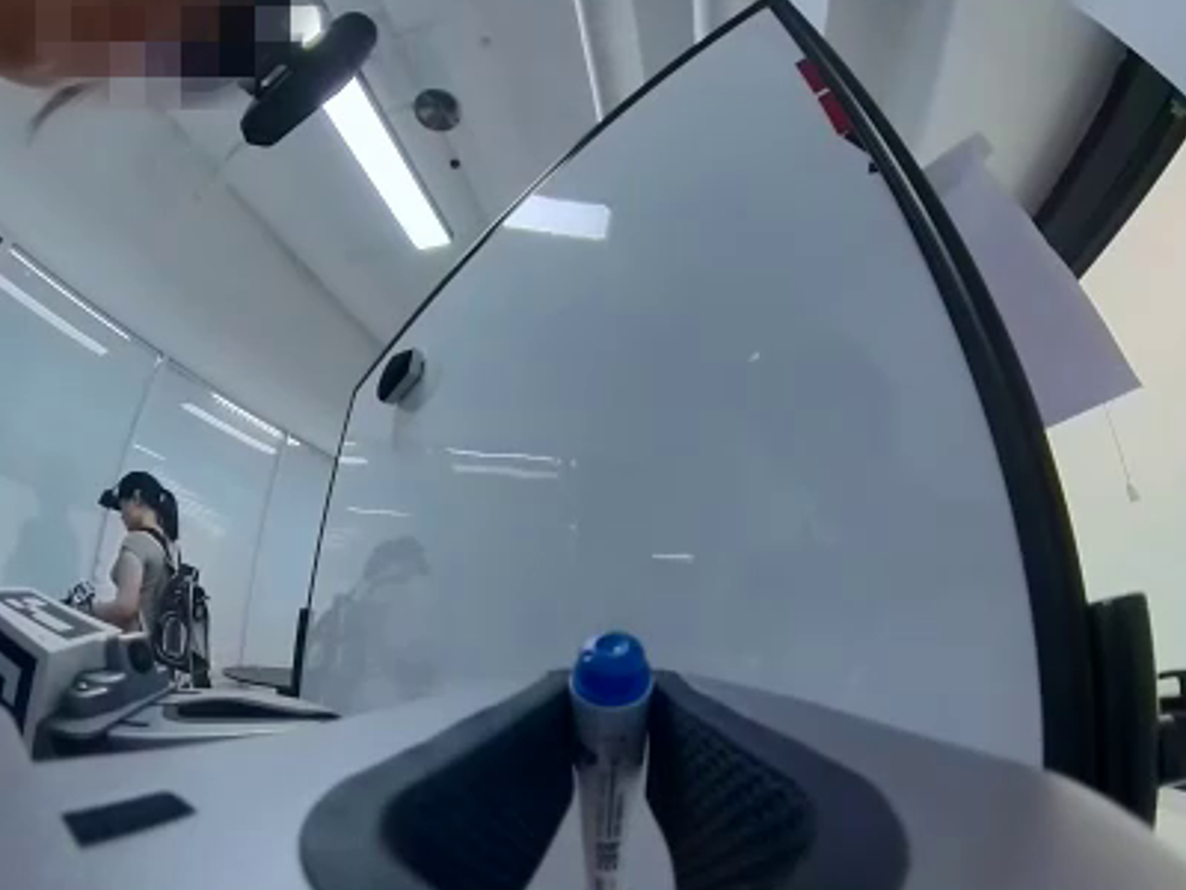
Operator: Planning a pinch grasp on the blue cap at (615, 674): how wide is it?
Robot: Roughly 1.7 cm.
